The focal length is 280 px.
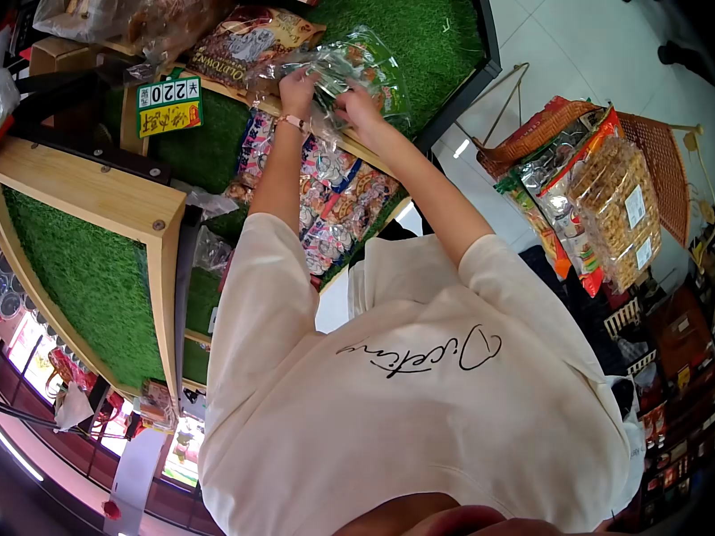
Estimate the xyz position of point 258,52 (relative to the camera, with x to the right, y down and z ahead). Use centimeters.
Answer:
(-18.1, -41.2, 37.6)

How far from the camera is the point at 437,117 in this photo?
46.1cm

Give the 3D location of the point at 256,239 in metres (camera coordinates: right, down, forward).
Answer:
(-0.111, -0.031, 0.287)

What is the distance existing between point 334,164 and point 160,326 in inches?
17.42

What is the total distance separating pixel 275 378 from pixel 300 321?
0.092 m

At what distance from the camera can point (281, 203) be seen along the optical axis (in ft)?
1.080

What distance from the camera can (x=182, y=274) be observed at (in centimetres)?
28.5

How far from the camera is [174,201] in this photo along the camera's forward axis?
19.9cm

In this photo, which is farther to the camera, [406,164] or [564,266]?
[564,266]

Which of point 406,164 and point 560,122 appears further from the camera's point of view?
point 560,122

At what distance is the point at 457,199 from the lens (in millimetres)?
309

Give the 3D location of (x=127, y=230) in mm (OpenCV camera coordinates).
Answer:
(-188, -31, 165)

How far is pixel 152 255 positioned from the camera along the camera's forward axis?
0.623 ft

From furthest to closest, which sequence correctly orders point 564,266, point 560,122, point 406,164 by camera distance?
1. point 564,266
2. point 560,122
3. point 406,164

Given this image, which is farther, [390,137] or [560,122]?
[560,122]

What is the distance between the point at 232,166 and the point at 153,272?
0.449 m

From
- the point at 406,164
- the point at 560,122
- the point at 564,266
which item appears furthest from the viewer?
the point at 564,266

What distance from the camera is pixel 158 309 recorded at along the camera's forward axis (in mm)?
259

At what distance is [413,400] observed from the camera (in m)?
0.209

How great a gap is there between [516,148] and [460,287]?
44.6 cm

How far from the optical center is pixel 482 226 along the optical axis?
30.4cm

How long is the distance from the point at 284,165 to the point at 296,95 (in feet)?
0.460

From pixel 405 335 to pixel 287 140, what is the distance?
0.296 m
